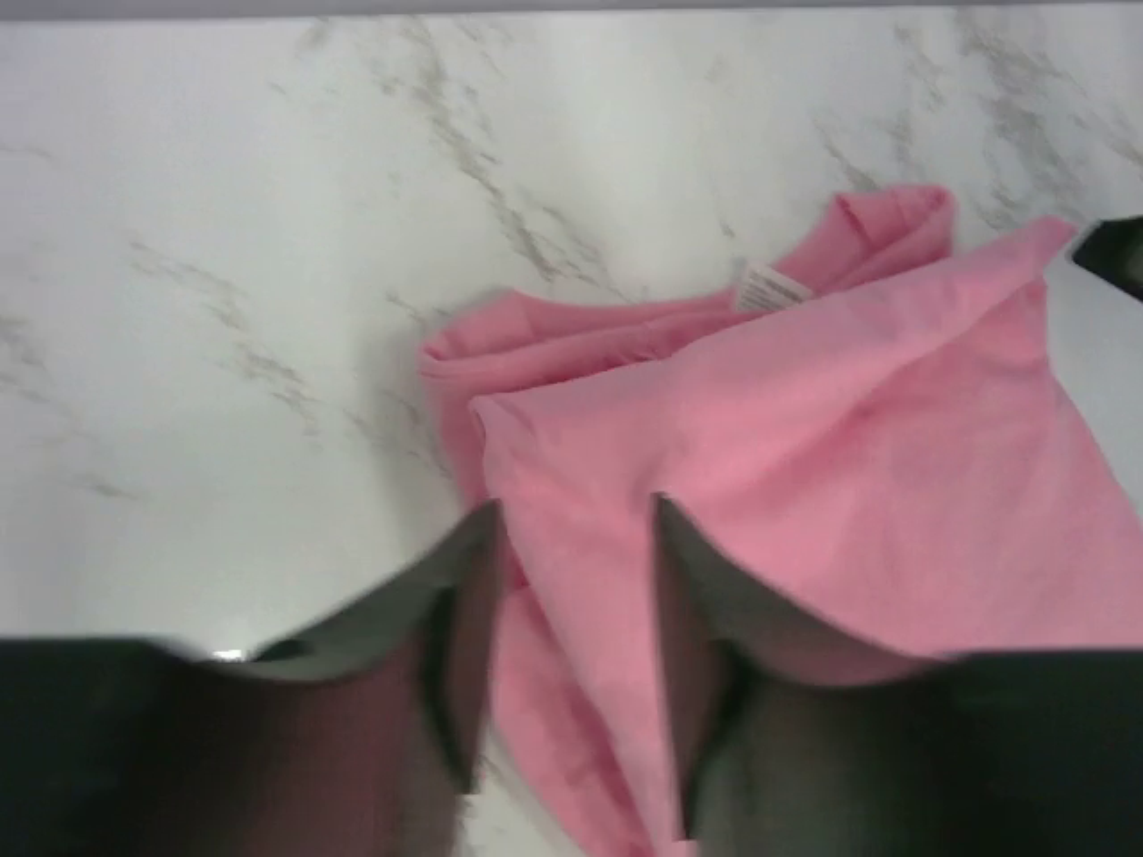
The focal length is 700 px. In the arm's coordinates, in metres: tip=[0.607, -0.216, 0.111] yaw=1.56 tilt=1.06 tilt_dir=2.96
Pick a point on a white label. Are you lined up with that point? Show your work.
White label: pixel (768, 290)
Going straight down, the gripper lands at: (520, 525)
Error right in the image: about 0.103 m
Error up in the image: about 0.092 m
Image right, in the arm's axes = (cos(yaw), sin(yaw)) = (cos(1.56), sin(1.56)) = (0.011, 1.000)
Image up, in the arm's axes = (-sin(yaw), cos(yaw)) = (-1.000, 0.011)
Move = error right * image right + error up * image up = 0.103 * (0.011, 1.000) + 0.092 * (-1.000, 0.011) = (-0.091, 0.104) m
Target = tip + move = (0.607, -0.216) + (-0.091, 0.104) = (0.516, -0.112) m
Distance to move = sqrt((-0.091)^2 + 0.104^2) = 0.138 m
Lined up (within 0.02 m)? 0.138 >= 0.02, so no
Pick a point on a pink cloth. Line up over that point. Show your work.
Pink cloth: pixel (876, 441)
Going straight down, the gripper lands at: (520, 525)
Error right in the image: about 0.127 m
Error up in the image: about 0.029 m
Image right, in the arm's axes = (cos(yaw), sin(yaw)) = (cos(1.56), sin(1.56)) = (0.011, 1.000)
Image up, in the arm's axes = (-sin(yaw), cos(yaw)) = (-1.000, 0.011)
Move = error right * image right + error up * image up = 0.127 * (0.011, 1.000) + 0.029 * (-1.000, 0.011) = (-0.028, 0.127) m
Target = tip + move = (0.607, -0.216) + (-0.028, 0.127) = (0.579, -0.089) m
Distance to move = sqrt((-0.028)^2 + 0.127^2) = 0.130 m
Already lined up (within 0.02 m)? 0.130 >= 0.02, so no
